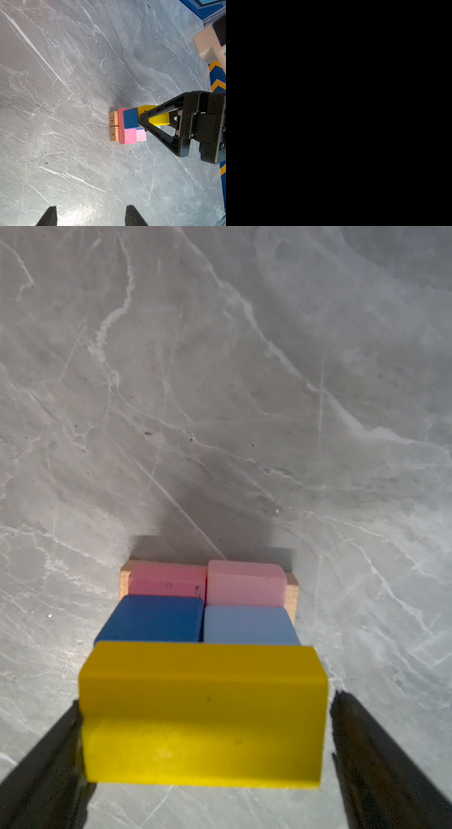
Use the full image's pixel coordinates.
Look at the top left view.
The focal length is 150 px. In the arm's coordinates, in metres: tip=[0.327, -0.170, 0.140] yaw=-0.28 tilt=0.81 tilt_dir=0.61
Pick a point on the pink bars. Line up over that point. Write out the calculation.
Pink bars: pixel (128, 135)
Going straight down, the gripper lands at: (37, 181)
Gap right in the image ≈ 0.143 m
Gap up in the image ≈ 0.064 m
Image right, in the arm's axes = (cos(yaw), sin(yaw)) = (cos(-0.28), sin(-0.28)) = (0.961, -0.276)
Image up, in the arm's axes = (-sin(yaw), cos(yaw)) = (0.276, 0.961)
Move = gap right × image right + gap up × image up = 0.143 × (0.961, -0.276) + 0.064 × (0.276, 0.961) = (0.155, 0.022) m
Target = tip + move = (0.327, -0.170) + (0.155, 0.022) = (0.482, -0.148) m
Length of the move = √(0.155² + 0.022²) = 0.157 m
Lined up to begin with (within 0.02 m)? 0.157 ≥ 0.02, so no
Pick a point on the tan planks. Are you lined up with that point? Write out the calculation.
Tan planks: pixel (113, 126)
Going straight down, the gripper lands at: (37, 181)
Gap right in the image ≈ 0.127 m
Gap up in the image ≈ 0.080 m
Image right, in the arm's axes = (cos(yaw), sin(yaw)) = (cos(-0.28), sin(-0.28)) = (0.961, -0.276)
Image up, in the arm's axes = (-sin(yaw), cos(yaw)) = (0.276, 0.961)
Move = gap right × image right + gap up × image up = 0.127 × (0.961, -0.276) + 0.080 × (0.276, 0.961) = (0.144, 0.042) m
Target = tip + move = (0.327, -0.170) + (0.144, 0.042) = (0.471, -0.128) m
Length of the move = √(0.144² + 0.042²) = 0.150 m
Lined up (within 0.02 m)? 0.150 ≥ 0.02, so no
